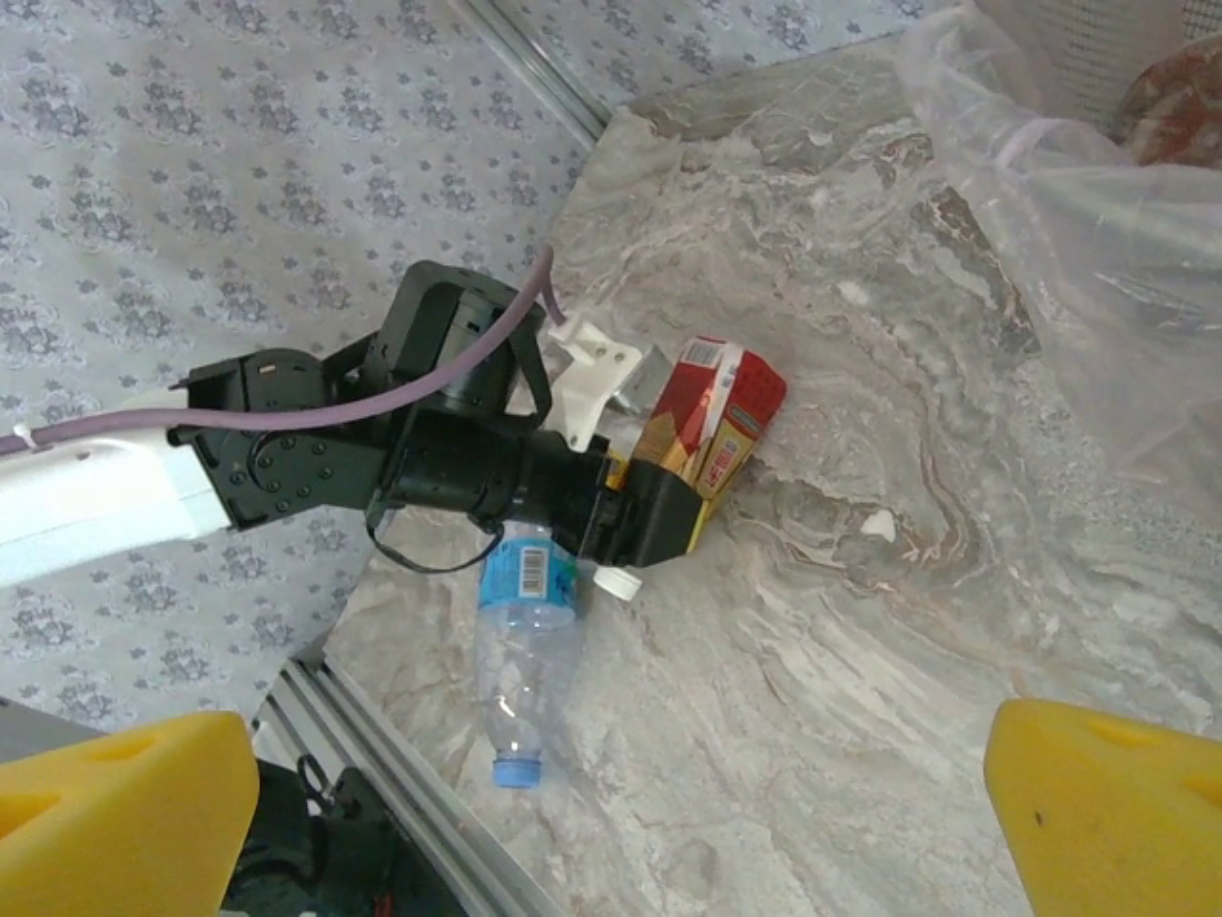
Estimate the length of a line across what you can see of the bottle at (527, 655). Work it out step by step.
Actual size ~ 7.2 cm
Edge pixels: (476, 655), (579, 655)
Size in pixels = 579 - 476 = 103 px
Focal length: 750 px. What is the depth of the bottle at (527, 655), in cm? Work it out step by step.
Depth = focal length * actual size / size in pixels = 750 * 7.2 / 103 = 52.4 cm
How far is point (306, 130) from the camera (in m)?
0.729
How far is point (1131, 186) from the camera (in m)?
0.116
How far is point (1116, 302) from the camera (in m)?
0.123
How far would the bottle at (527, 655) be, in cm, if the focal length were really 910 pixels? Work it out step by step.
Depth = focal length * actual size / size in pixels = 910 * 7.2 / 103 = 63.6 cm
